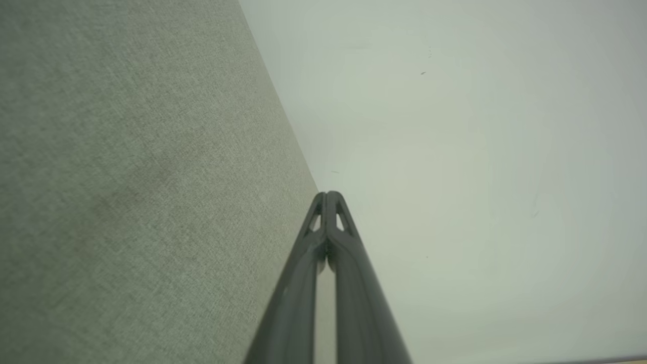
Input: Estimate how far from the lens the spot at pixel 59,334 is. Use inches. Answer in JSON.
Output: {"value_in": 3.8}
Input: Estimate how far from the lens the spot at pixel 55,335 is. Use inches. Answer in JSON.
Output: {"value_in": 3.8}
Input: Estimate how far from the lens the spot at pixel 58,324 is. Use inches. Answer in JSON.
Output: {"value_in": 3.9}
